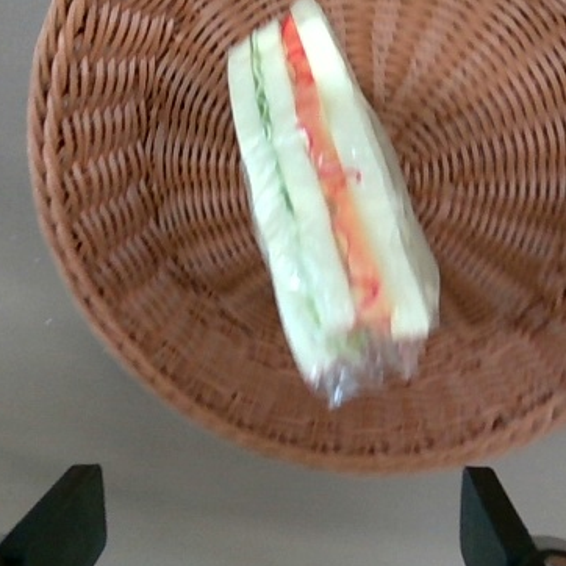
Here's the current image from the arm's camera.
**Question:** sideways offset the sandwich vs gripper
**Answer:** Right 0.5 inches.

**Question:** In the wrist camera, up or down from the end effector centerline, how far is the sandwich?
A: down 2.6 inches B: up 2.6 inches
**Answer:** B

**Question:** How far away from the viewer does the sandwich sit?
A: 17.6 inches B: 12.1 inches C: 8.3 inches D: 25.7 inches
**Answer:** C

